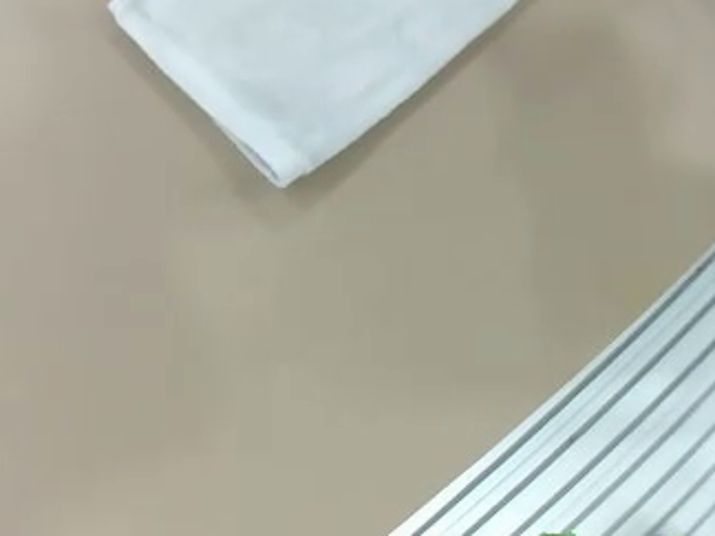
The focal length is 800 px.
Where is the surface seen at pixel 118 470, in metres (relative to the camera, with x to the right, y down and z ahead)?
(-0.157, 0.133, 0.501)

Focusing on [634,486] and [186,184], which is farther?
[634,486]

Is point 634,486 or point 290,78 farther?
point 634,486

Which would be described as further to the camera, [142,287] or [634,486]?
[634,486]

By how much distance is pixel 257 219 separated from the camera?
1.718ft

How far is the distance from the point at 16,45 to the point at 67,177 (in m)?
0.11

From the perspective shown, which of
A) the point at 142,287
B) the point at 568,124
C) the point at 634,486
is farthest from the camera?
the point at 634,486

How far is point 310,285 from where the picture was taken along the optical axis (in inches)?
20.60

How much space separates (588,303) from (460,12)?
0.22 m

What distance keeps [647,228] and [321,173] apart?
234 mm

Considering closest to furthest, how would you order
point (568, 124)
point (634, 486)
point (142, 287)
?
point (142, 287), point (568, 124), point (634, 486)

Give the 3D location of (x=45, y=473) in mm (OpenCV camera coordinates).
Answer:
(-208, 135, 495)

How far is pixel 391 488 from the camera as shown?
517 mm

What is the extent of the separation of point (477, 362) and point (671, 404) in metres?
0.26

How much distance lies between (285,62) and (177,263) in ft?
0.51

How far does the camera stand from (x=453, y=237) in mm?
535

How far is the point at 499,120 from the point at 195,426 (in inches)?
11.51

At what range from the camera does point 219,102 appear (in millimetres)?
527

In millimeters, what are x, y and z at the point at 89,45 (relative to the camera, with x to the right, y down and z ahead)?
(-183, -158, 523)

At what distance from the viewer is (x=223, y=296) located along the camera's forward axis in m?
0.52

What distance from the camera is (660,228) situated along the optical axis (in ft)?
1.81

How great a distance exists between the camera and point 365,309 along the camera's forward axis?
1.723 feet

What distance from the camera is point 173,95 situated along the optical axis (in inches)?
20.70
